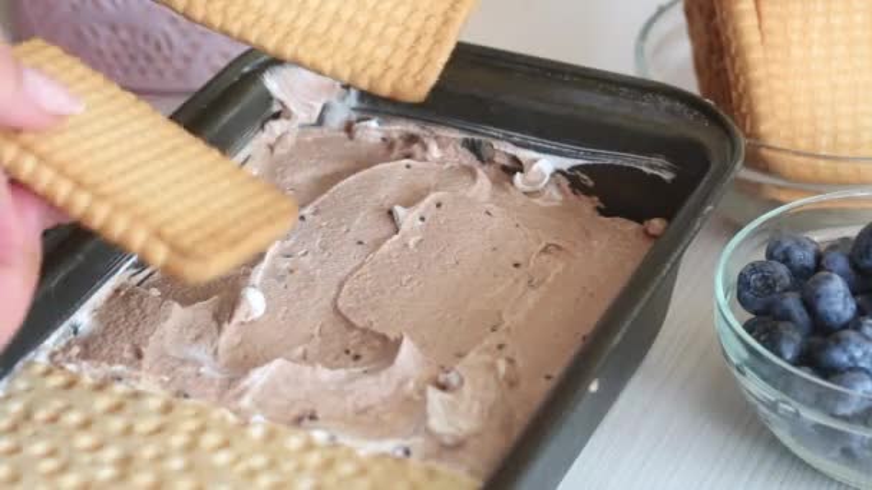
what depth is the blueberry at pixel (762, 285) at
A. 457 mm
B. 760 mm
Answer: A
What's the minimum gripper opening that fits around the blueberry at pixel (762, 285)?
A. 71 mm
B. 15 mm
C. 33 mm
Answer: B
